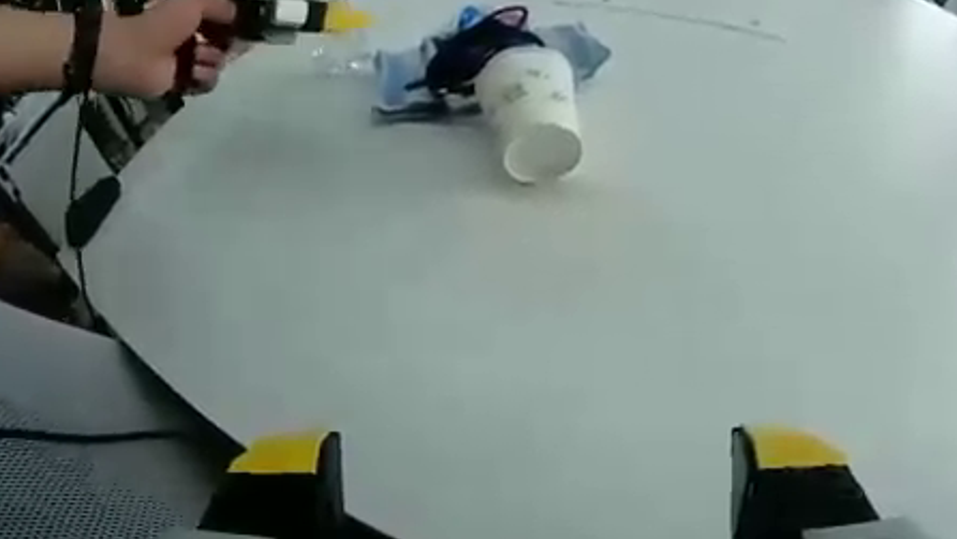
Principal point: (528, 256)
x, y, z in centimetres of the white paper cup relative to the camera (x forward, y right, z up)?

27.7, -0.2, 9.0

